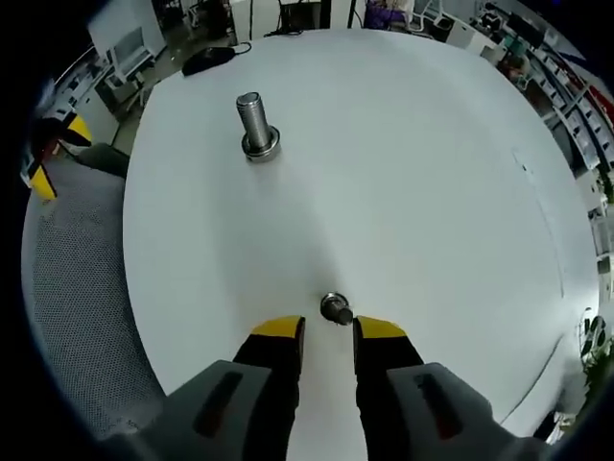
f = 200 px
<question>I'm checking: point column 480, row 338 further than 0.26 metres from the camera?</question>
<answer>no</answer>
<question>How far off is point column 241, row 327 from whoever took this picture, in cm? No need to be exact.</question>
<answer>14 centimetres</answer>
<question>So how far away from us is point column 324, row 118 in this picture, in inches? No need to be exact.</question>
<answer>8 inches</answer>
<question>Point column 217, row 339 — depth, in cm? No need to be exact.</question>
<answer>13 centimetres</answer>
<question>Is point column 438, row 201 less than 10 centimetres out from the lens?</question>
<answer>no</answer>
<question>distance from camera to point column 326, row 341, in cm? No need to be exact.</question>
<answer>14 centimetres</answer>
